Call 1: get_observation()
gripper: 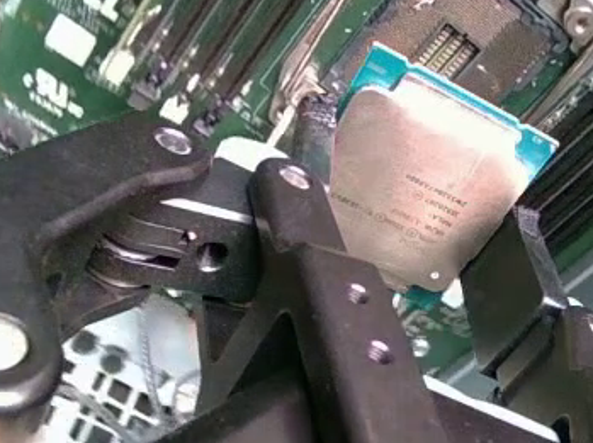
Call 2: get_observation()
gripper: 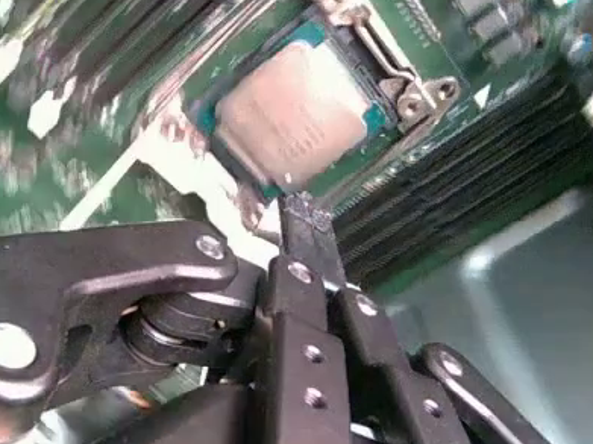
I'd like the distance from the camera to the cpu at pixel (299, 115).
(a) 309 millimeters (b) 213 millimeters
b
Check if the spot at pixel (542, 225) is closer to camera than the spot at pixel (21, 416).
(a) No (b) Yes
a
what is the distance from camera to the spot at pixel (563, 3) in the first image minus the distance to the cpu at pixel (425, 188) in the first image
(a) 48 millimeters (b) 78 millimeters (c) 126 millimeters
a
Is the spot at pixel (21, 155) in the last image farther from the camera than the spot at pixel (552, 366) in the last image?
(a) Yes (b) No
a
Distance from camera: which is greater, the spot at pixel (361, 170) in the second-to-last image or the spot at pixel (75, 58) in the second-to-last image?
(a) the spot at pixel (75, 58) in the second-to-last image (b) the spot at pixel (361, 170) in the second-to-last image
a
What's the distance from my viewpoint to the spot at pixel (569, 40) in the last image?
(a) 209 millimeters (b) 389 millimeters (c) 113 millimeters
a
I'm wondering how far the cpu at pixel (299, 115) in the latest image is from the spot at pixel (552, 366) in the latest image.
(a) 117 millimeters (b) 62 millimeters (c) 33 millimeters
a
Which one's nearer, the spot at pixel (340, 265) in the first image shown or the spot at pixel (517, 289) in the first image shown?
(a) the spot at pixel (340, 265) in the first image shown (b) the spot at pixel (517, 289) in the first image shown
a
